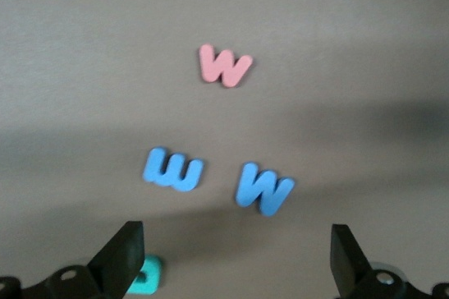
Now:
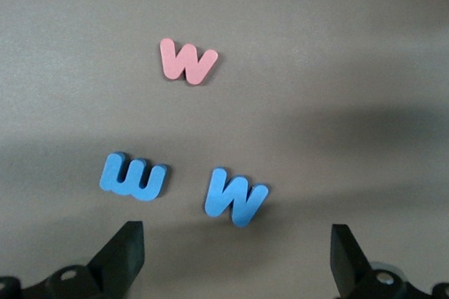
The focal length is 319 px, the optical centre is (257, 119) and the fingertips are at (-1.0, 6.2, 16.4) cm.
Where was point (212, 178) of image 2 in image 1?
[243, 172]
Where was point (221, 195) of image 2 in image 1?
[251, 188]
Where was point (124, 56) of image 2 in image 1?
[165, 60]
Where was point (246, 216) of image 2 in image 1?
[273, 206]
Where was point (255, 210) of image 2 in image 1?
[282, 201]
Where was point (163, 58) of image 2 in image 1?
[202, 63]
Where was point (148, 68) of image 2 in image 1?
[187, 71]
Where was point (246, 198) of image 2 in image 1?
[273, 190]
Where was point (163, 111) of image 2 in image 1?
[200, 110]
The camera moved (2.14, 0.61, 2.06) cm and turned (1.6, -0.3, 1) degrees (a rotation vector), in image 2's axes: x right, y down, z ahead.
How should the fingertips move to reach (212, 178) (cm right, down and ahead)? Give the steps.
In image 1: (243, 172)
Lens distortion: small
Corrected for the turn = (243, 172) rotated by (-1.6, 0.3, -1) degrees = (246, 181)
Disparity in x = 246 − 212 = 34 px
Pixels from centre = 246 − 257 = -11 px
Depth = (focal length × move right − pixels from centre × move ahead) ÷ disparity = (319 × 2.14 − (-11) × 2.06) ÷ 34 = (682.66 − (-22.66)) ÷ 34 = 705.32 ÷ 34 = 20.7 cm
Right of the camera = (x − centre x) × depth ÷ focal length = (212 − 257) × 20.7 ÷ 319 = -2.9 cm
Down from the camera = (y − centre y) × depth ÷ focal length = (178 − 119) × 20.7 ÷ 319 = 3.8 cm
From the fingertips = (right, down, depth) − fingertips = (-2.9, 3.8, 20.7) − (-1.0, 6.2, 16.4) = (-1.9, -2.4, 4.3) cm
If I closed now, would that point be between the fingertips? no
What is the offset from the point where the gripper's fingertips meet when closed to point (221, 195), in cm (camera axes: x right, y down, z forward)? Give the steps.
In image 1: (251, 188)
Lens distortion: small
Corrected for the turn = (251, 188) rotated by (-1.6, 0.3, -1) degrees = (254, 197)
Disparity in x = 254 − 221 = 33 px
Pixels from centre = 254 − 257 = -3 px
Depth = (focal length × move right − pixels from centre × move ahead) ÷ disparity = (319 × 2.14 − (-3) × 2.06) ÷ 33 = (682.66 − (-6.18)) ÷ 33 = 688.84 ÷ 33 = 20.9 cm
Right of the camera = (x − centre x) × depth ÷ focal length = (221 − 257) × 20.9 ÷ 319 = -2.4 cm
Down from the camera = (y − centre y) × depth ÷ focal length = (195 − 119) × 20.9 ÷ 319 = 5.0 cm
From the fingertips = (right, down, depth) − fingertips = (-2.4, 5.0, 20.9) − (-1.0, 6.2, 16.4) = (-1.4, -1.2, 4.5) cm
If I closed now, would that point be between the fingertips? no
